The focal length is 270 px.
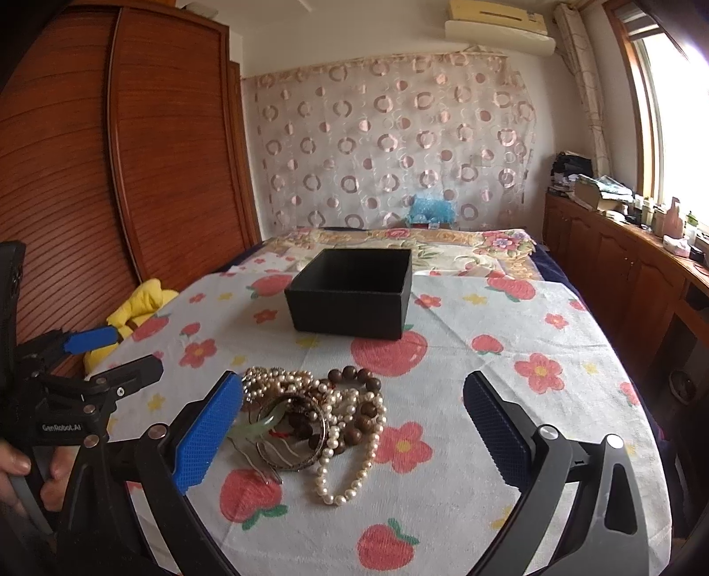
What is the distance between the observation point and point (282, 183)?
2.177 m

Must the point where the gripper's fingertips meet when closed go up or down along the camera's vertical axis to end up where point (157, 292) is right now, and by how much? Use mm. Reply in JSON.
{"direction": "up", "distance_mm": 54}

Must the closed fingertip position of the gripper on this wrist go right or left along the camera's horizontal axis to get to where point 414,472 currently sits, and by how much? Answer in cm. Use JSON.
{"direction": "right", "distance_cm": 4.1}

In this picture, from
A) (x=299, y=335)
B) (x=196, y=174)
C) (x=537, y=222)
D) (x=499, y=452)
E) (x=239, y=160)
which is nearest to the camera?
(x=499, y=452)

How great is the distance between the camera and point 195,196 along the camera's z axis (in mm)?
1007

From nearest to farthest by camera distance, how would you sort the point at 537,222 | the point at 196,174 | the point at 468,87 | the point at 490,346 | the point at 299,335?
the point at 490,346
the point at 299,335
the point at 196,174
the point at 468,87
the point at 537,222

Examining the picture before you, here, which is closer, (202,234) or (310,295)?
(310,295)

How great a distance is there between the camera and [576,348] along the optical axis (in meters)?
0.228

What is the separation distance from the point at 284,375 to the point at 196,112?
129.1 cm

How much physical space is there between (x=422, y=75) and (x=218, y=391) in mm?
2285

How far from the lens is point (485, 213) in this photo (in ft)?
6.238

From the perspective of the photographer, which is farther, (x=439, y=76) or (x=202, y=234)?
(x=439, y=76)

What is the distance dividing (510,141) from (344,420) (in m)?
2.220

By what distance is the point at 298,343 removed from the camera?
301mm

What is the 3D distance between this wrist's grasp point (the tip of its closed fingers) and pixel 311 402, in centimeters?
8.5

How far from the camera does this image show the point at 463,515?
0.402 feet

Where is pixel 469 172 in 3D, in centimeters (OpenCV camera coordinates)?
(89.0, -96.6, 180.2)

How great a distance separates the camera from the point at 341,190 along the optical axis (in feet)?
6.905

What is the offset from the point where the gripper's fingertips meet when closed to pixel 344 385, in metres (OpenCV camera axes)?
(-0.009, 0.042, 0.109)

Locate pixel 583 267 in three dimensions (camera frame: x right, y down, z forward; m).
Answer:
(1.444, -0.193, 1.250)

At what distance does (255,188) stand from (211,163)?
1.239 metres

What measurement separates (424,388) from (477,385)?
0.466 feet

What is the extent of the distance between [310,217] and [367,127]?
0.907m

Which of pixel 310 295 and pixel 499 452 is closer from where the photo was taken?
pixel 499 452

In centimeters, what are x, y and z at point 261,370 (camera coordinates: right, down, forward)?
(-9.2, 7.2, 25.7)

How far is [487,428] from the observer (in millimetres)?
81

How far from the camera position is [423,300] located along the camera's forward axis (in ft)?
1.161
